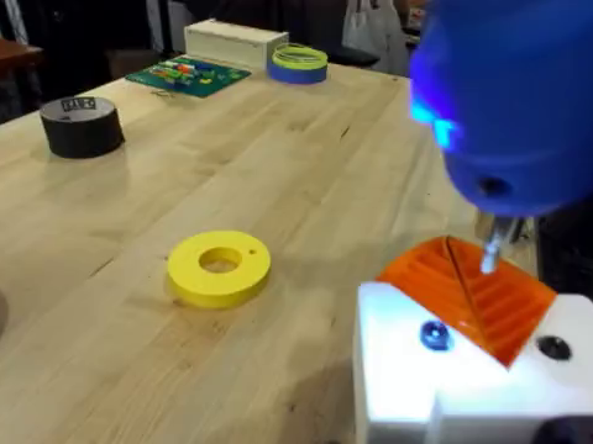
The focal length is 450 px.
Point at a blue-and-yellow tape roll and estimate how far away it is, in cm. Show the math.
Location: (298, 62)
Edge pixels: (269, 60), (327, 68)
Apparent size = √((327 − 269)² + (68 − 60)²) = 59 px
True size ≈ 11.1 cm
Depth = focal length × true size ÷ apparent size = 450 × 11.1 ÷ 59 = 84.7 cm
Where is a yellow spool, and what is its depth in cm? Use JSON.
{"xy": [219, 267], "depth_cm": 41.4}
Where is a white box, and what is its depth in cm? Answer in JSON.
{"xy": [236, 45], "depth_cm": 90.6}
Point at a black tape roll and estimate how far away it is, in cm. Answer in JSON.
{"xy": [82, 126], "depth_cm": 54.0}
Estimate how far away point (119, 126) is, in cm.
58.7
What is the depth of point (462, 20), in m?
0.074
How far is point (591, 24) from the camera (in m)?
0.068
